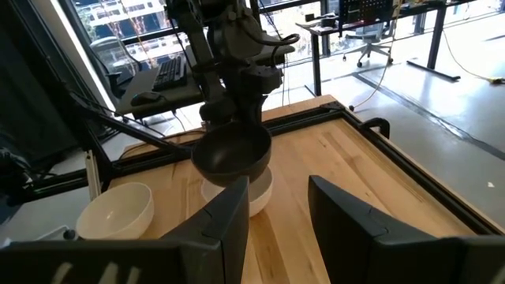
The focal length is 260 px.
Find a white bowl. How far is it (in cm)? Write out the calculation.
Pixel: (116, 216)
Opposite edges: (83, 211), (153, 211)
Span in the image = 153 - 83 = 70 px
Physical span: about 15.1 cm
Depth = focal length * physical span / span in the image = 260 * 15.1 / 70 = 56.1 cm
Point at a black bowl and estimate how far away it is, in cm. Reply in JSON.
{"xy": [230, 153], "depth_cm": 50.9}
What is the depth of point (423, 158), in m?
1.816
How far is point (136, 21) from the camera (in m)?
3.182
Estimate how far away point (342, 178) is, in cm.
59.3
